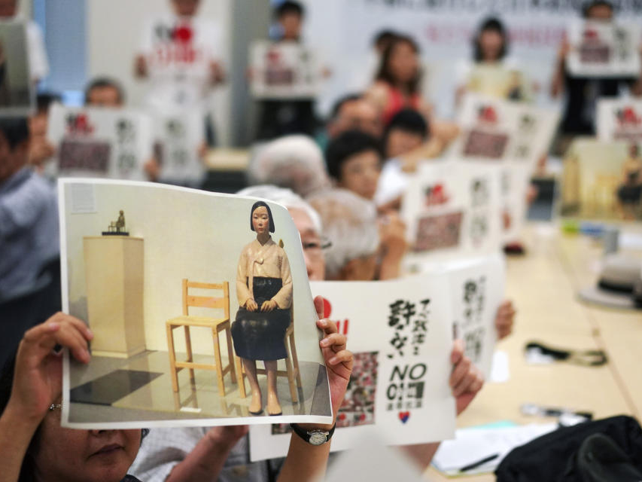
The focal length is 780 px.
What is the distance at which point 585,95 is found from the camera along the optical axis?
616cm

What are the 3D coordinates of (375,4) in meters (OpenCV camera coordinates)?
(0.52, -2.22, 7.36)

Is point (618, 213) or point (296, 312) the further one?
point (618, 213)

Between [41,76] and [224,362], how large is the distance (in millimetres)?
5046

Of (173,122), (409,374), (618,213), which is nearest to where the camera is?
(409,374)

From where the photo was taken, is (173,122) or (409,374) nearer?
(409,374)

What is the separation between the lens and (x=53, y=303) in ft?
7.33

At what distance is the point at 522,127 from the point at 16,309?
279 cm

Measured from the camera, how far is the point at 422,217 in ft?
9.95

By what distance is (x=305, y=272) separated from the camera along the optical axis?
102cm

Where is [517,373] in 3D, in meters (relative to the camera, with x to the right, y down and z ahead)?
(0.55, 0.37, 2.20)

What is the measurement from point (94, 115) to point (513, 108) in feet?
7.09

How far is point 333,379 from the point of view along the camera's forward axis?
113 centimetres

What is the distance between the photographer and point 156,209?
999 mm

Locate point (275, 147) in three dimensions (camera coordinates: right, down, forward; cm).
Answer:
(-18, -36, 302)

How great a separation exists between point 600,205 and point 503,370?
1737 millimetres

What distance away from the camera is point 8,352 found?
2.32 m

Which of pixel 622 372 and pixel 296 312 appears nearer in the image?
pixel 296 312

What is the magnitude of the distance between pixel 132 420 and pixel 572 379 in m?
1.49

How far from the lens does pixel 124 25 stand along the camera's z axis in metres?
7.55

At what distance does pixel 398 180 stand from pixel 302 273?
10.5 ft

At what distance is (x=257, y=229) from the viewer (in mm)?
994

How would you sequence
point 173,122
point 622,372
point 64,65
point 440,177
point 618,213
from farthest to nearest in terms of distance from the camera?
point 64,65 > point 173,122 > point 618,213 > point 440,177 > point 622,372
